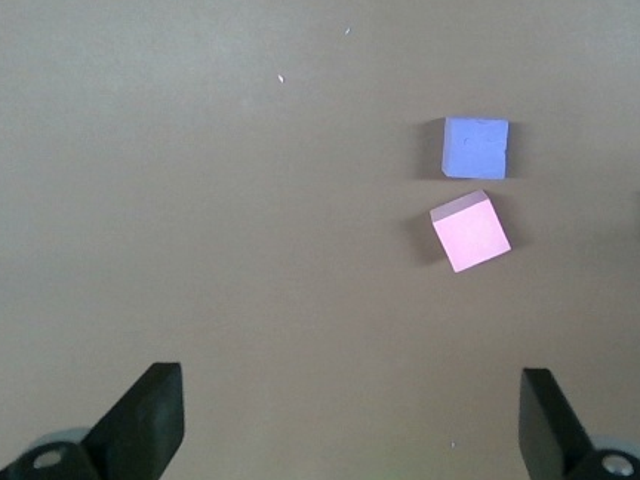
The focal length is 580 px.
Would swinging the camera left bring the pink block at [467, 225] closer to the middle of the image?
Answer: No
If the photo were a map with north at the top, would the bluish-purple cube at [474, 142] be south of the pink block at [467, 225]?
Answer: No
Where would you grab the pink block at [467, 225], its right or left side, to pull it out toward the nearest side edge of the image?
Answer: Right
